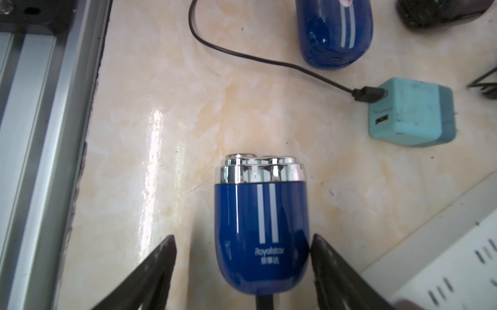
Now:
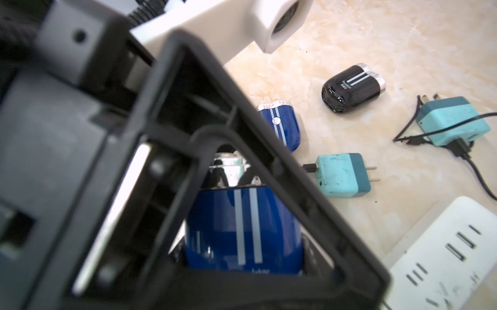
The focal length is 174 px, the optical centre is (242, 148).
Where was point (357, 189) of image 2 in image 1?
[438, 135]
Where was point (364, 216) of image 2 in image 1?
[416, 172]
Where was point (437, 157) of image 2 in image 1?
out of view
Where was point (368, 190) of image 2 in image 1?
[449, 140]
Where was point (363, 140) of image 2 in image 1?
[433, 76]
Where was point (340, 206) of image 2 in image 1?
[389, 154]
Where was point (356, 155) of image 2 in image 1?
[445, 89]
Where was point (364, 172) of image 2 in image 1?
[451, 116]
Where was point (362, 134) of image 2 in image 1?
[434, 68]
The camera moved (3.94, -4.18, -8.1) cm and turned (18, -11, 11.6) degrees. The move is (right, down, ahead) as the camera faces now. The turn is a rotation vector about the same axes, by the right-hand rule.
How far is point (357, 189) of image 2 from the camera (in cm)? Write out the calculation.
Same point in image 1: (438, 135)
Lens distortion: small
Corrected for the turn = (438, 135) rotated by (-18, 11, -11.6) degrees = (528, 139)
Disparity in x = 528 - 357 = 171 px
Pixels from centre = 528 - 242 = 286 px
Depth = (focal length * move right - pixels from centre * move ahead) / disparity = (174 * 3.94 - 286 * (-8.1)) / 171 = (685.56 - (-2316.6)) / 171 = 3002.16 / 171 = 17.6 cm
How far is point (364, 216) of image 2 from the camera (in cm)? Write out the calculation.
Same point in image 1: (416, 172)
Lens distortion: small
Corrected for the turn = (416, 172) rotated by (-18, 11, -11.6) degrees = (527, 193)
Disparity in x = 527 - 364 = 163 px
Pixels from centre = 527 - 242 = 285 px
Depth = (focal length * move right - pixels from centre * move ahead) / disparity = (174 * 3.94 - 285 * (-8.1)) / 163 = (685.56 - (-2308.5)) / 163 = 2994.06 / 163 = 18.4 cm
